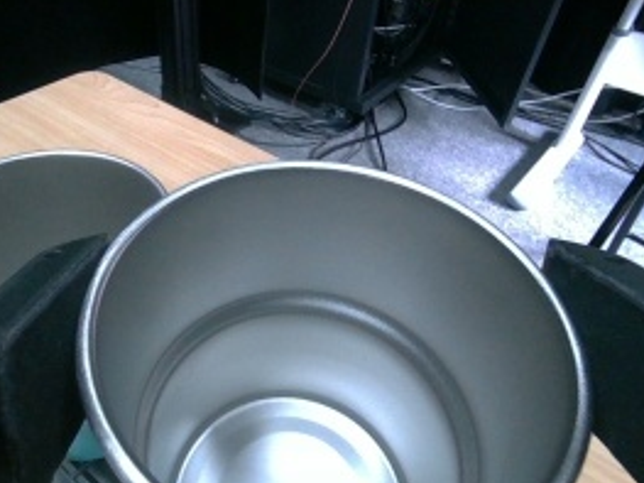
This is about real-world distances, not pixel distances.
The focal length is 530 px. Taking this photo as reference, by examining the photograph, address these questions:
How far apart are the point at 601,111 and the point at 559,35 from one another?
0.29m

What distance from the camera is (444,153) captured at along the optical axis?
169.0 cm

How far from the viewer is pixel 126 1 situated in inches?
55.91

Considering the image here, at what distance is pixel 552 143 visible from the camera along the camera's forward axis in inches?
70.91

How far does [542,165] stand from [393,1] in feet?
2.23

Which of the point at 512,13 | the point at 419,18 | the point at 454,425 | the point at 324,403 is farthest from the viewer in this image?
the point at 419,18

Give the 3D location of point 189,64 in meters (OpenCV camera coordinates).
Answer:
(-0.385, -0.512, 1.513)

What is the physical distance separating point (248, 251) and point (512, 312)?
4.9 centimetres

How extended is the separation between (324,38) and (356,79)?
15.2cm

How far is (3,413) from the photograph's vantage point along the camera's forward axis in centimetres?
5.9

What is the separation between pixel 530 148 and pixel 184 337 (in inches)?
71.81

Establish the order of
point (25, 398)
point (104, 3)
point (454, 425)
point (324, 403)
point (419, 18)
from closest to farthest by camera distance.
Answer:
point (25, 398)
point (454, 425)
point (324, 403)
point (104, 3)
point (419, 18)

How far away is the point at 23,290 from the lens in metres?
0.07

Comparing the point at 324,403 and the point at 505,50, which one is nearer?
the point at 324,403

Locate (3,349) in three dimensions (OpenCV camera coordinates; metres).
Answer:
(-0.037, 0.012, 0.058)

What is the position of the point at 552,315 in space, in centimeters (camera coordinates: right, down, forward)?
(3.5, 1.1, 8.6)

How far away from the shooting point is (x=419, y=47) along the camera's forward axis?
1.89 meters

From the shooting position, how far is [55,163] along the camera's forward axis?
195mm

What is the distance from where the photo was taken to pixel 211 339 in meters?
0.11

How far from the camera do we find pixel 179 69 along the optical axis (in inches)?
59.40

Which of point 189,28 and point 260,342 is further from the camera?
point 189,28

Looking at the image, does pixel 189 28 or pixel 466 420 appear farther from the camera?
pixel 189 28

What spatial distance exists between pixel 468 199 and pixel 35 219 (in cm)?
142.2
